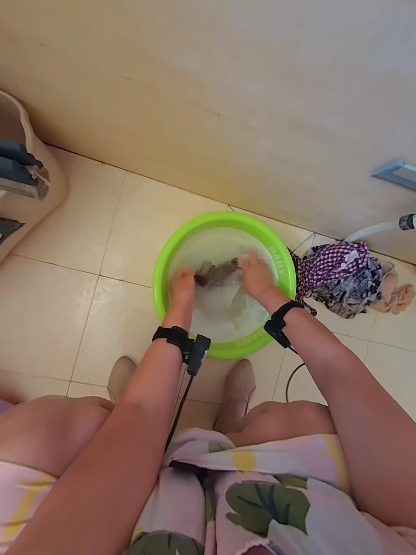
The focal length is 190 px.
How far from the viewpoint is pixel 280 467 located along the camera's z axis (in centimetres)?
21.2

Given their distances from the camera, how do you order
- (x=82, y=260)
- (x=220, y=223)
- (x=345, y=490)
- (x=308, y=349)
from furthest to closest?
1. (x=82, y=260)
2. (x=220, y=223)
3. (x=308, y=349)
4. (x=345, y=490)

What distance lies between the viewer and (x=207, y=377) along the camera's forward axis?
22.68 inches

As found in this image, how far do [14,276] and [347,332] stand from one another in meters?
1.099

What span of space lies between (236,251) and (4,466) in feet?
1.703

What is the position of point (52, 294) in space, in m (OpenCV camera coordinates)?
(-0.416, 0.045, 0.508)

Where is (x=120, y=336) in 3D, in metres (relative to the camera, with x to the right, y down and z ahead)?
(-0.252, 0.170, 0.546)

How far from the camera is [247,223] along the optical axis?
46.2 cm

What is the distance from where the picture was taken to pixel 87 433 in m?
0.227

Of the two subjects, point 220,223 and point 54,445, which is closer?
point 54,445

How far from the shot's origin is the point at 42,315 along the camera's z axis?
0.514 meters

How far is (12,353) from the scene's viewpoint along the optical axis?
0.518 metres

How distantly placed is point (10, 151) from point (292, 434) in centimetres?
52.9

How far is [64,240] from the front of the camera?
0.511 m

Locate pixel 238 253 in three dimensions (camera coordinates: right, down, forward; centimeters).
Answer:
(8.8, -6.9, 54.1)

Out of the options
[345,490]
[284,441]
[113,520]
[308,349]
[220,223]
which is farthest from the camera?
[220,223]

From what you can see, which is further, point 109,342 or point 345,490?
point 109,342

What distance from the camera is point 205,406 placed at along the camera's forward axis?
0.616 m

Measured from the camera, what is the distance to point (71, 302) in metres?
0.518

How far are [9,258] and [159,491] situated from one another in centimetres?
60.0

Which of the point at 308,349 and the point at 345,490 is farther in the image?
the point at 308,349

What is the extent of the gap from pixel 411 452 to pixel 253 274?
0.369m

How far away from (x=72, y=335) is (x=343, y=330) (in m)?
0.940
